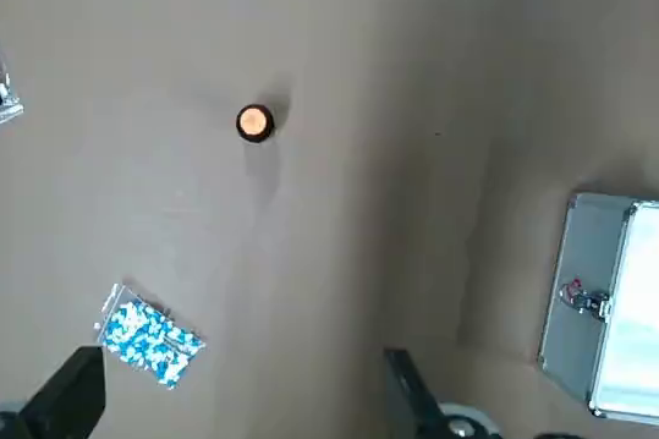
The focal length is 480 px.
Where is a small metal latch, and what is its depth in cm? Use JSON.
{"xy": [593, 302], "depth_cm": 53.8}
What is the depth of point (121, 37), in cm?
61.4
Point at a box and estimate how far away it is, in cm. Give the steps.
Location: (599, 354)
Edges: (599, 195), (599, 416)
Size in the image = 416 - 195 = 221 px
True size ~ 25.3 cm
Depth = focal length * true size / size in the image = 480 * 25.3 / 221 = 55.0 cm
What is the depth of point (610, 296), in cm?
51.4
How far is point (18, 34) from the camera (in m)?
0.617
